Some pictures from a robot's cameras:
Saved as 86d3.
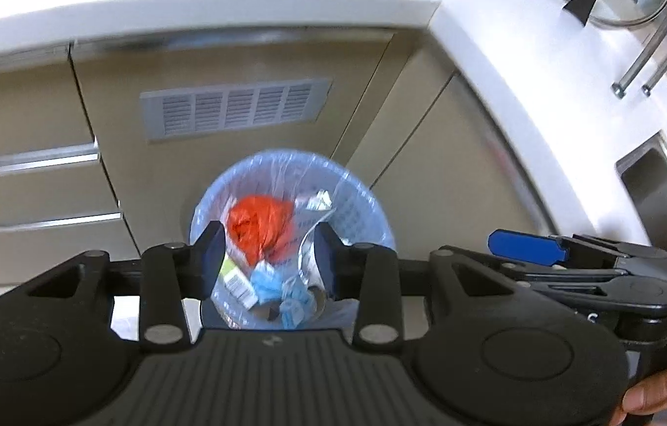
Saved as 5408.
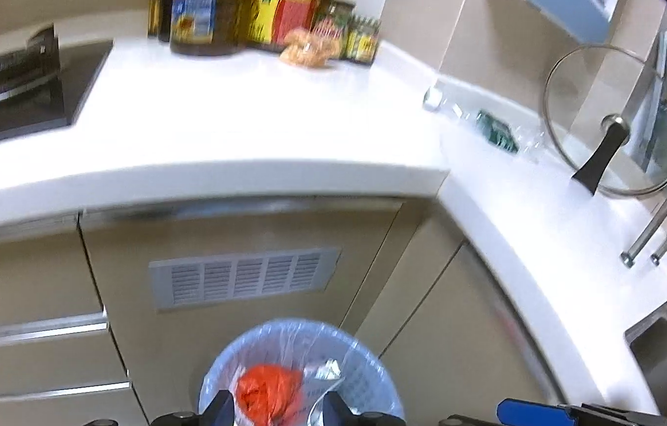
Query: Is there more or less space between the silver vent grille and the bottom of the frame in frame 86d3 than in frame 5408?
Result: more
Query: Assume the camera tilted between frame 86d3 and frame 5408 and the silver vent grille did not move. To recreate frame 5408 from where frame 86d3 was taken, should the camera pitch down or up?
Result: up
